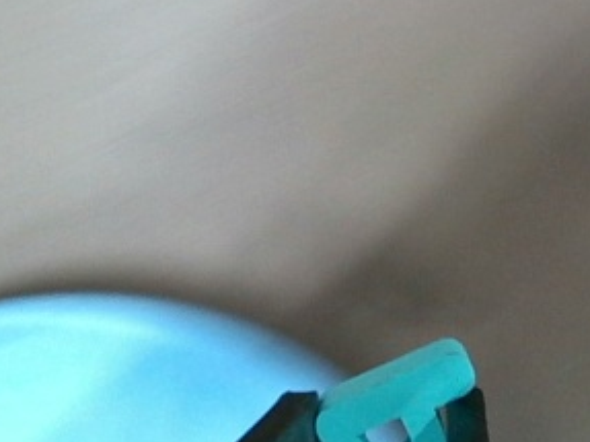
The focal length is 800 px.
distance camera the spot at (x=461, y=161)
about 21 cm
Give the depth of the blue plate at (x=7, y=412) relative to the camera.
about 22 cm
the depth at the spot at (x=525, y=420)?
about 23 cm
